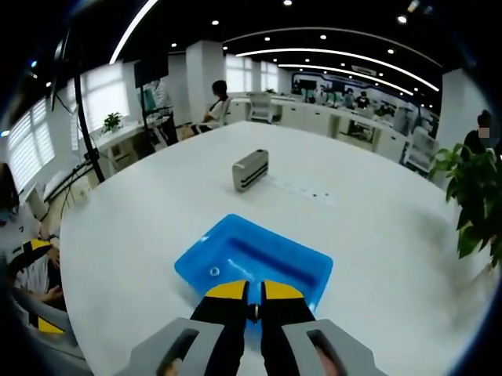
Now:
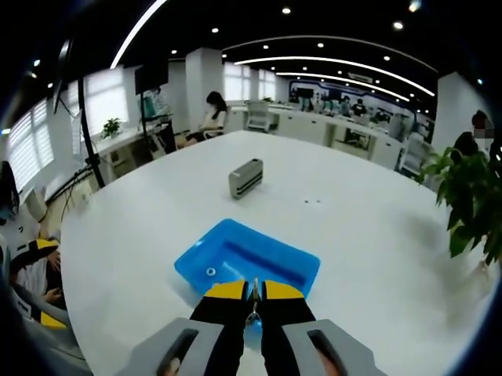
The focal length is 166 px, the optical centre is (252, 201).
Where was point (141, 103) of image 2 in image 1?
[141, 97]
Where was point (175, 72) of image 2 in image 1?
[175, 65]
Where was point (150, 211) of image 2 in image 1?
[150, 206]
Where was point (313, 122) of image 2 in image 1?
[317, 114]
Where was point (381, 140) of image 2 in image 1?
[386, 133]
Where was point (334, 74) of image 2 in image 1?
[337, 66]
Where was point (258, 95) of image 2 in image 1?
[260, 86]
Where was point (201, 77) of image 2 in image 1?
[203, 69]
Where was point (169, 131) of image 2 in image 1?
[170, 123]
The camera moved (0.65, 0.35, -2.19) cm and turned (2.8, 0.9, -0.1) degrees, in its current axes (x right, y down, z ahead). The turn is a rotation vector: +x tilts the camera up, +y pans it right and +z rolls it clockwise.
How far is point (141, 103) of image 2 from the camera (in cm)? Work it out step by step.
Match in image 1: (141, 97)
Lens distortion: too large to triangulate
Depth by eye ~ 119.7 cm
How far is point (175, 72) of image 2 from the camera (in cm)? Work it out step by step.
Match in image 1: (175, 65)
Lens distortion: too large to triangulate
Depth by eye ~ 318.4 cm
